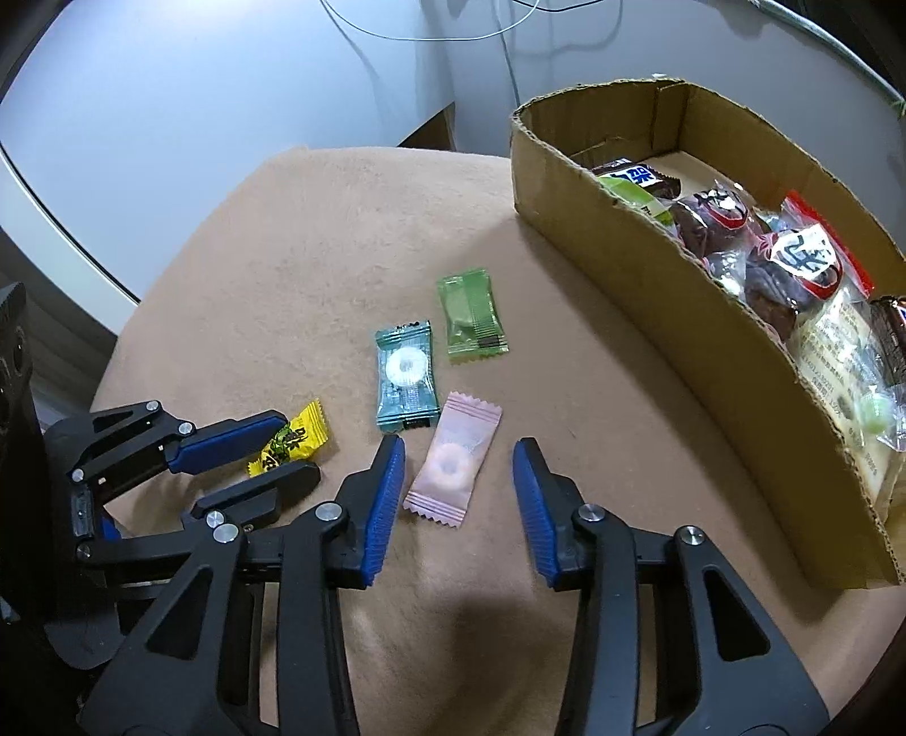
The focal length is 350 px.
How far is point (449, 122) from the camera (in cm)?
59.6
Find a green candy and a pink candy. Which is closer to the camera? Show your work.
Green candy: pixel (471, 319), depth ≈ 14.9 cm
Pink candy: pixel (453, 462), depth ≈ 12.2 cm
Compare the depths: 12.2 < 14.9
Closer: pink candy
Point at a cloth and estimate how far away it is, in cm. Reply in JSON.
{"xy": [282, 282], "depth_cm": 18.7}
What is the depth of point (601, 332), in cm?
13.8
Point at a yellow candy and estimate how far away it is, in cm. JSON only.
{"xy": [308, 429], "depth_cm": 13.5}
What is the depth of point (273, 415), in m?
0.137
